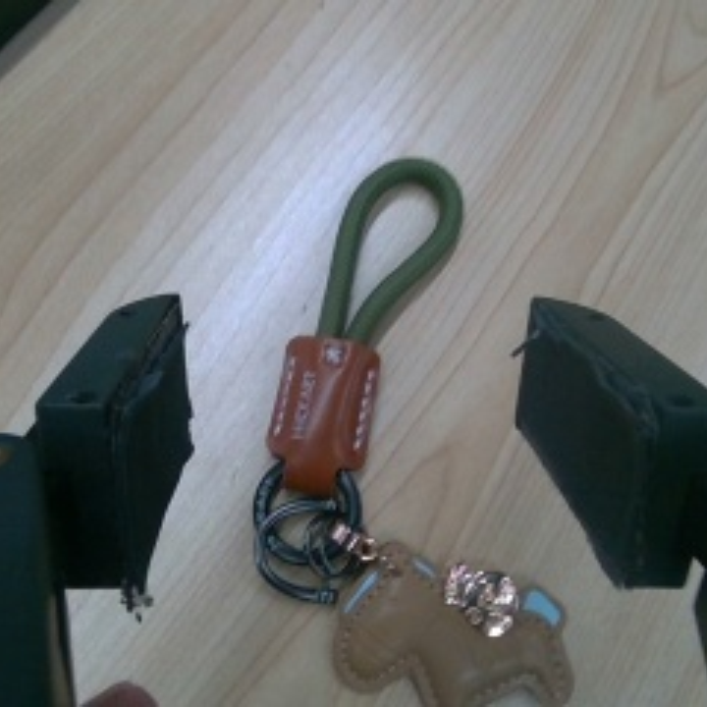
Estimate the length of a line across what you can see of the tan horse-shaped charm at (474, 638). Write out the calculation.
Physical size ≈ 5.6 cm
Edge pixels: (343, 609), (568, 659)
Size in pixels = sqrt((568 - 343)^2 + (659 - 609)^2) = 230 px
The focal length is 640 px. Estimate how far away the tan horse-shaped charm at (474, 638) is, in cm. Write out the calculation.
Depth = focal length * physical size / size in pixels = 640 * 5.6 / 230 = 15.6 cm
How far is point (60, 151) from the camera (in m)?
0.20
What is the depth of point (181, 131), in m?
0.20
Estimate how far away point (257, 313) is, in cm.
18.3
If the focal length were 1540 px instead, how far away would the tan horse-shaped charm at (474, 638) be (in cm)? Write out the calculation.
Depth = focal length * physical size / size in pixels = 1540 * 5.6 / 230 = 37.5 cm
